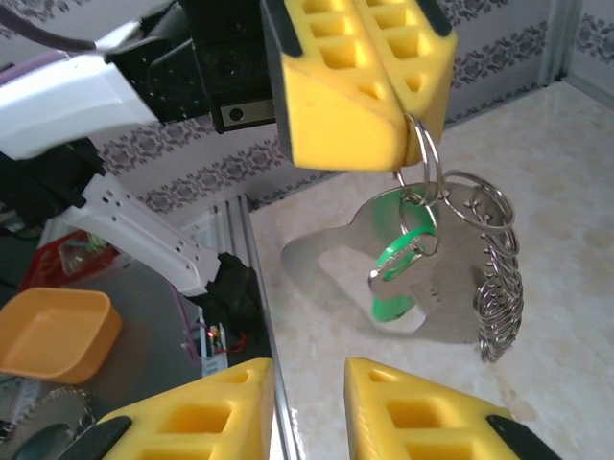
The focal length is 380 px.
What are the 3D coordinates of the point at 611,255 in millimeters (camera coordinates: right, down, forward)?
(425, 30, 521)

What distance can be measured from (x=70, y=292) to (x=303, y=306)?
470 mm

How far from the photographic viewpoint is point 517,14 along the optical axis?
72.2 centimetres

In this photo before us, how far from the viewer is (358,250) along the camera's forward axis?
0.65 metres

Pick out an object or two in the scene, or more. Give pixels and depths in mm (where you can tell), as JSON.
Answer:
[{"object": "orange bin", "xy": [48, 335], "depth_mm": 745}, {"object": "green tag", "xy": [403, 261]}]

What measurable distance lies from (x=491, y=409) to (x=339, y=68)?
0.09 m

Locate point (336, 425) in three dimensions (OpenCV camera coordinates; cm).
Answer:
(3.8, 25.4, 49.8)

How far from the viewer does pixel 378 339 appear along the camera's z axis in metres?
0.55

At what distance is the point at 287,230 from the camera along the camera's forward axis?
74.9 cm

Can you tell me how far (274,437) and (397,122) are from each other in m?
0.52

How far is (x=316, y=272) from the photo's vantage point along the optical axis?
664 millimetres

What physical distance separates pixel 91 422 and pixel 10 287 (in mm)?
2214

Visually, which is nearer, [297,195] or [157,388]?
[157,388]

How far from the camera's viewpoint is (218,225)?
2.691ft

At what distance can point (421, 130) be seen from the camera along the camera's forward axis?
0.09 meters

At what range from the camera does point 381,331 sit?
1.836ft

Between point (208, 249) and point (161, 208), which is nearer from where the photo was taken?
point (208, 249)

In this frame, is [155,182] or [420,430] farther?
[155,182]
